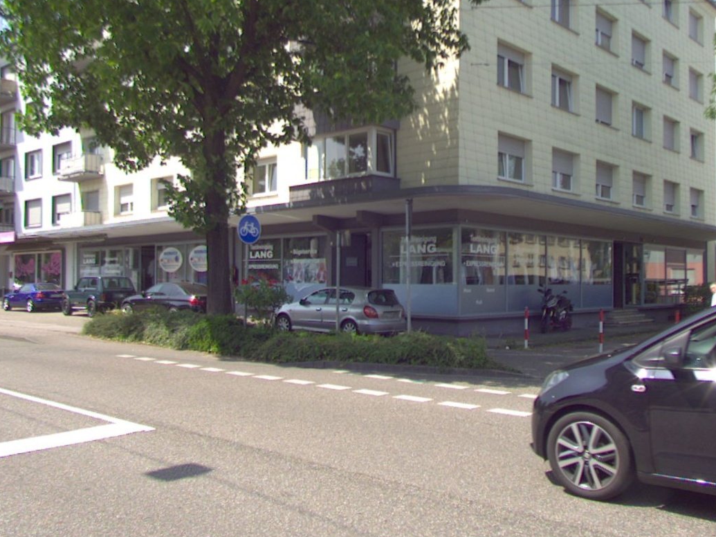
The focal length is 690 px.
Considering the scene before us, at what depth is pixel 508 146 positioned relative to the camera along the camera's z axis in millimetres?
21747

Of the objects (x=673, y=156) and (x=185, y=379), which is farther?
(x=673, y=156)

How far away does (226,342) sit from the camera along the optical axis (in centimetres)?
1374

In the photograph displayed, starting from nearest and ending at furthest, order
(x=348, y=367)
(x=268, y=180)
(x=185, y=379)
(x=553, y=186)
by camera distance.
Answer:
1. (x=185, y=379)
2. (x=348, y=367)
3. (x=553, y=186)
4. (x=268, y=180)

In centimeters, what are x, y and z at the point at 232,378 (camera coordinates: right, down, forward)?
(-207, 177, 1144)

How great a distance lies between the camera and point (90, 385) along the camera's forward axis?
10624 millimetres

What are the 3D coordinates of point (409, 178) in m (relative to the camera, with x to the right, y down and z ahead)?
(1.55, -2.61, 20.65)

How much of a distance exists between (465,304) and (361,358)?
25.4ft

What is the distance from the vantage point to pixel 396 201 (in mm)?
18512

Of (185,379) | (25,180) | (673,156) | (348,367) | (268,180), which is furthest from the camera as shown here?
(25,180)

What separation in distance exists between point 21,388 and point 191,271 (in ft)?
61.6

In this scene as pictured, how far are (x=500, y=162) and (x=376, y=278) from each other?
23.0 ft

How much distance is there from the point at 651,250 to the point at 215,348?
70.1 feet

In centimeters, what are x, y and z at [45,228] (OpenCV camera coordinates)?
(-1780, -221, 3969)

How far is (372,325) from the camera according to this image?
17339 mm

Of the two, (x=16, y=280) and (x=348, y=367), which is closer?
(x=348, y=367)

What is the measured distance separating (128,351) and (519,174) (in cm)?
1340

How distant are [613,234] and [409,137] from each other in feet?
35.2

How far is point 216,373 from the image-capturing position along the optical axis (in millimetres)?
12471

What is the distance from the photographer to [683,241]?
101ft

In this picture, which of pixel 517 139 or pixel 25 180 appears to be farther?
pixel 25 180

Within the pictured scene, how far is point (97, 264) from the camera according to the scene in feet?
125

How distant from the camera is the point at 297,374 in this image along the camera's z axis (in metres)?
12.5
